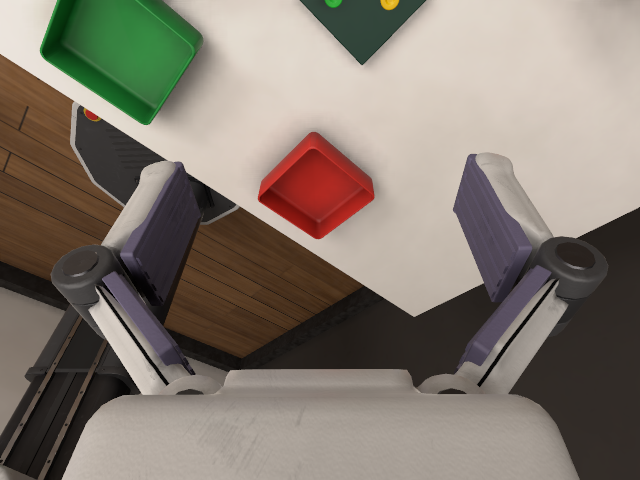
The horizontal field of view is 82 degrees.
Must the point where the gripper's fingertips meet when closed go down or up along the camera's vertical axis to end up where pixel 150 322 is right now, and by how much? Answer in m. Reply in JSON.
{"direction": "down", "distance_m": 0.038}

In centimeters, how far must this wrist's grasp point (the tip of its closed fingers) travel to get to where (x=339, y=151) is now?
42.2

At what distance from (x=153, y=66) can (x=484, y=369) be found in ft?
1.697

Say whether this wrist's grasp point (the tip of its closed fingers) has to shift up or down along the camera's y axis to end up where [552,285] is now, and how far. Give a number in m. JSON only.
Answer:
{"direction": "down", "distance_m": 0.031}

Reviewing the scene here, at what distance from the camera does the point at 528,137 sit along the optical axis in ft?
1.730

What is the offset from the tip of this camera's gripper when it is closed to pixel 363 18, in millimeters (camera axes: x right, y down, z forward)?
(47, -227, 279)

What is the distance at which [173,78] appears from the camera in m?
0.473

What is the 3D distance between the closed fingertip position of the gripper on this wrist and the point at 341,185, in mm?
460

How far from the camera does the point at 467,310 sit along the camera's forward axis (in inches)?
61.39

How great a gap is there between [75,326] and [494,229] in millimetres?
965

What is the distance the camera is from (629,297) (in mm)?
1153

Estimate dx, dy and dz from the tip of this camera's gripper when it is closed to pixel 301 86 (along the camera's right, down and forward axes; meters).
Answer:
(-0.026, -0.179, 0.346)

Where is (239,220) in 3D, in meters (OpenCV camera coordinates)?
(-0.371, -0.090, 1.710)

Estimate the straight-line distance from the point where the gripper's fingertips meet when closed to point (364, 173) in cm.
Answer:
44.3

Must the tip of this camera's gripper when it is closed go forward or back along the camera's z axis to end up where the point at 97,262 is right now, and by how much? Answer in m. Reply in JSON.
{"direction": "back", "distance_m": 0.041}

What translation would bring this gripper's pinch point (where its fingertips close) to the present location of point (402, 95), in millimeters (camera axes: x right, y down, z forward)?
(107, -170, 352)

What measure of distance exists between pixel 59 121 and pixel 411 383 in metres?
1.701

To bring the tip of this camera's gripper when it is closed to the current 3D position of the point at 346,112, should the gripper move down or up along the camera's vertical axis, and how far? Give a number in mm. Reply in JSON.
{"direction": "up", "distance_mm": 154}

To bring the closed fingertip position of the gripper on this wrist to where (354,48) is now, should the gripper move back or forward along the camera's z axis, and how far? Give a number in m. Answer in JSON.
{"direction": "forward", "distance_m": 0.301}

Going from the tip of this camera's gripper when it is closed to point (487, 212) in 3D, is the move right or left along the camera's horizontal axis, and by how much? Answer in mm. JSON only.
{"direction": "right", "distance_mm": 48}
